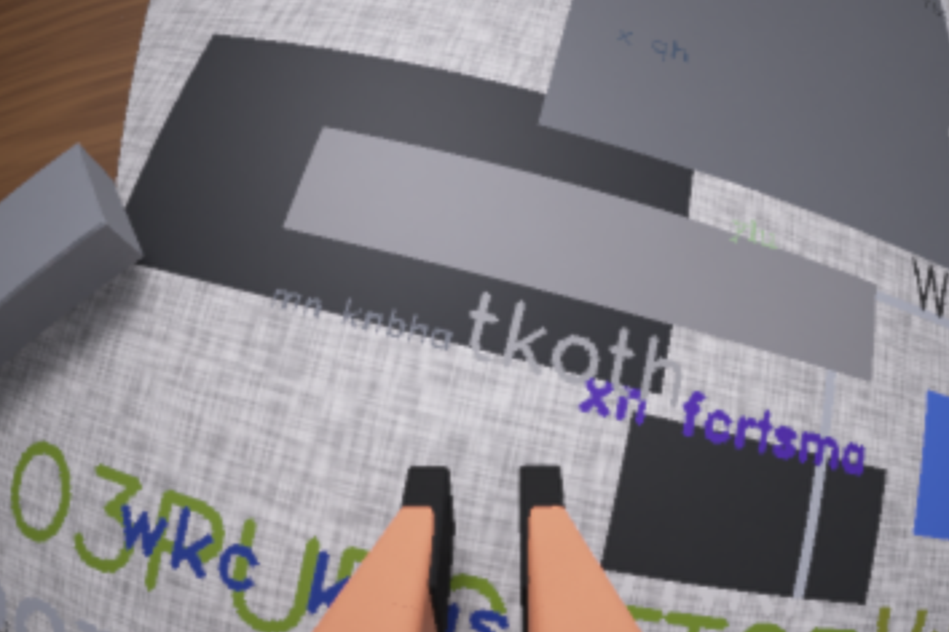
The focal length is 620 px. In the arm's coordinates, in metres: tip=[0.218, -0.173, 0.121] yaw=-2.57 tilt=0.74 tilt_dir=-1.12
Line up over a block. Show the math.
Block: pixel (17, 271)
Going straight down, the gripper lands at: (479, 497)
Error right in the image: about -0.131 m
Error up in the image: about 0.055 m
Image right, in the arm's axes = (cos(yaw), sin(yaw)) = (cos(-2.57), sin(-2.57)) = (-0.841, -0.541)
Image up, in the arm's axes = (-sin(yaw), cos(yaw)) = (0.541, -0.841)
Move = error right * image right + error up * image up = -0.131 * (-0.841, -0.541) + 0.055 * (0.541, -0.841) = (0.140, 0.025) m
Target = tip + move = (0.218, -0.173) + (0.140, 0.025) = (0.358, -0.148) m
Length of the move = sqrt(0.140^2 + 0.025^2) = 0.142 m
Lined up to begin with (within 0.02 m)? 0.142 >= 0.02, so no
